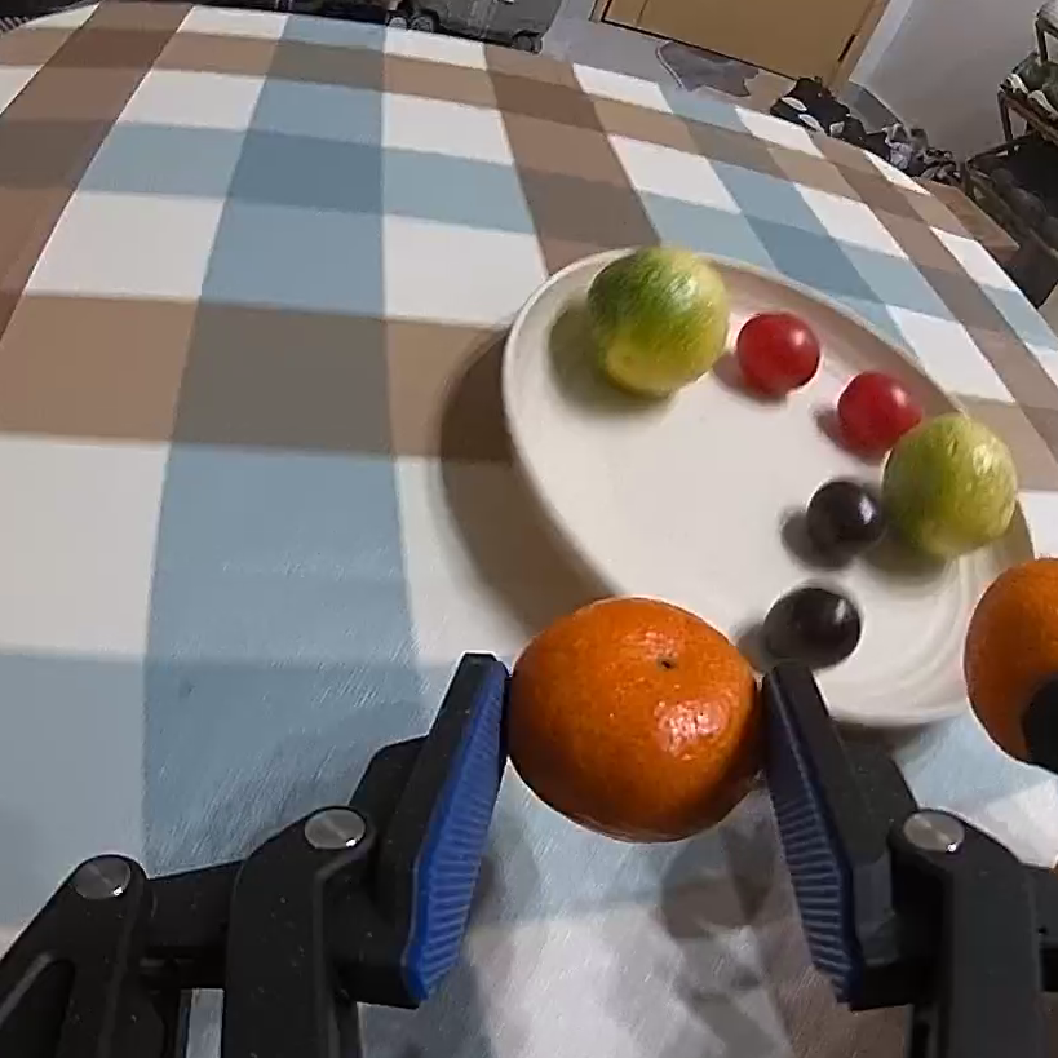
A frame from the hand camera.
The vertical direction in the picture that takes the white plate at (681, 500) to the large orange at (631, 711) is down.
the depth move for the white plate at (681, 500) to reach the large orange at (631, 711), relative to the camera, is closer
